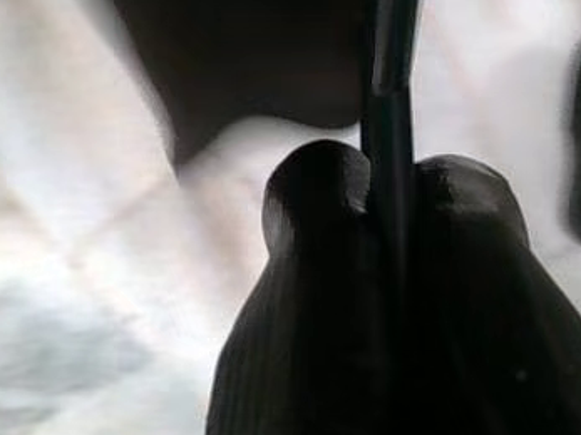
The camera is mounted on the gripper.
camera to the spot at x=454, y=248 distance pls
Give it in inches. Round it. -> 3 inches
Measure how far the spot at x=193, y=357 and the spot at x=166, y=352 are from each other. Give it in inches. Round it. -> 1 inch
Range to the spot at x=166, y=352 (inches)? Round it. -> 29 inches
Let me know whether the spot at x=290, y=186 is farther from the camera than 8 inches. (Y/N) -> N
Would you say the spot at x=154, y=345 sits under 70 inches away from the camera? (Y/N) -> Y
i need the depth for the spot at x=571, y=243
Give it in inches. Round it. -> 24 inches
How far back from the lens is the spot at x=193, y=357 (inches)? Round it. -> 29 inches
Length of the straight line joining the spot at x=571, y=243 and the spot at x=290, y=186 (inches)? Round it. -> 23 inches
